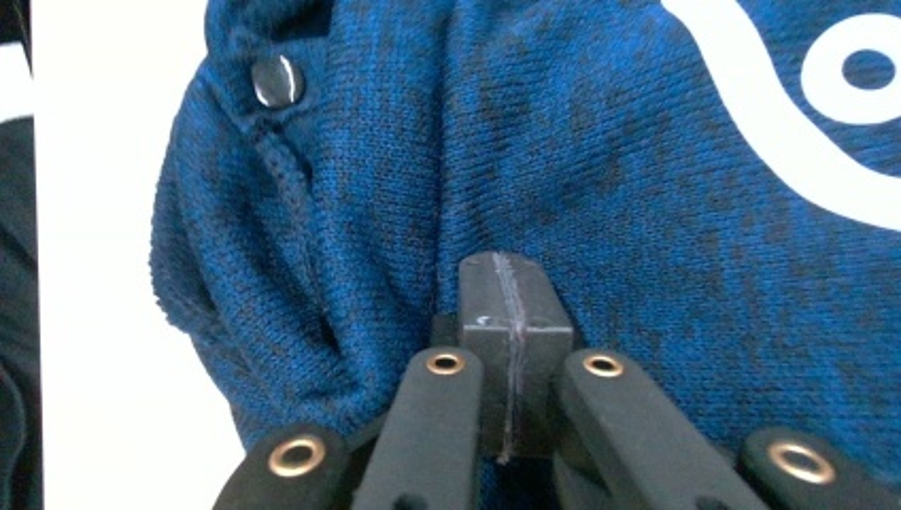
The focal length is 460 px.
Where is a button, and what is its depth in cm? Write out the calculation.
Position in the image: (279, 86)
Endpoints: (255, 88), (302, 76)
Apparent size = √((302 - 255)² + (88 - 76)²) = 49 px
True size ≈ 1.4 cm
Distance from the camera = focal length × true size / apparent size = 460 × 1.4 / 49 = 13.1 cm
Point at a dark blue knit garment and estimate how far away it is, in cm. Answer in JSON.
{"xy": [640, 141], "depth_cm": 10.5}
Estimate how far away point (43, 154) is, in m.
0.165
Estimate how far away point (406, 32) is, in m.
0.119
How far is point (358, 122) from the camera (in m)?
0.102
